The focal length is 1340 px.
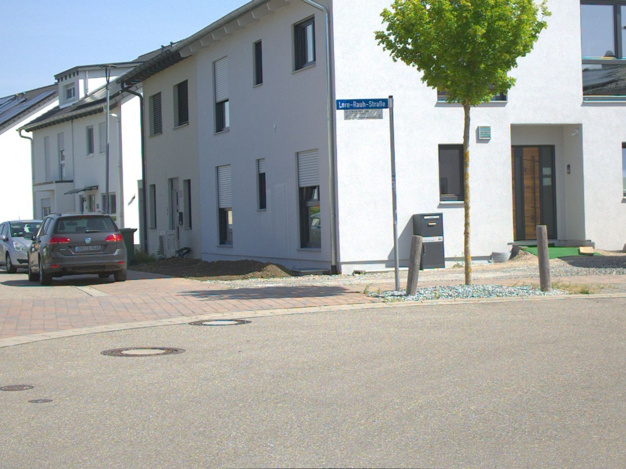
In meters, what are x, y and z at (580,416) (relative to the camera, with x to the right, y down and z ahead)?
(1.89, 1.28, 9.45)

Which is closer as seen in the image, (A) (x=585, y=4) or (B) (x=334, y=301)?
(B) (x=334, y=301)

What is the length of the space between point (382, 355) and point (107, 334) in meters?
3.71

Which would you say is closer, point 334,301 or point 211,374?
point 211,374

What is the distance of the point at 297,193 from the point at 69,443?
2186 centimetres

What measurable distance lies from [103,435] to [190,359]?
403cm

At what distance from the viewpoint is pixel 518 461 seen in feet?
26.2

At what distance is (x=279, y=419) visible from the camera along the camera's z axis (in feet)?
30.9

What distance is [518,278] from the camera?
75.6 ft

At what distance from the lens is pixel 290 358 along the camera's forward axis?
12.9 metres

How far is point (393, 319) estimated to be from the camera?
1659 cm

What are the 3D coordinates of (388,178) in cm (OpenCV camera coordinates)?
(154, -112, 2716)

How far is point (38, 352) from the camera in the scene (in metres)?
13.8

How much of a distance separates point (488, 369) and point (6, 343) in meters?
5.51

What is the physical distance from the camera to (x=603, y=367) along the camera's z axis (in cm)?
1207

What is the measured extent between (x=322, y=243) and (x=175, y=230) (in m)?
14.3

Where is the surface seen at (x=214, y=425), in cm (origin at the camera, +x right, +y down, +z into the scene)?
(-68, 131, 927)

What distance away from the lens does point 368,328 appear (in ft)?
51.4

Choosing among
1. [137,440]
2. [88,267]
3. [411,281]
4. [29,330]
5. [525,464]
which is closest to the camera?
[525,464]

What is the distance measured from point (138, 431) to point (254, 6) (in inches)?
870

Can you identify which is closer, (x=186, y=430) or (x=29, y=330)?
(x=186, y=430)

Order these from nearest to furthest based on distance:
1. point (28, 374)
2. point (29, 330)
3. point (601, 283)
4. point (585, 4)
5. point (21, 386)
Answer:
point (21, 386)
point (28, 374)
point (29, 330)
point (601, 283)
point (585, 4)

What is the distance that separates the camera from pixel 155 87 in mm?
51834
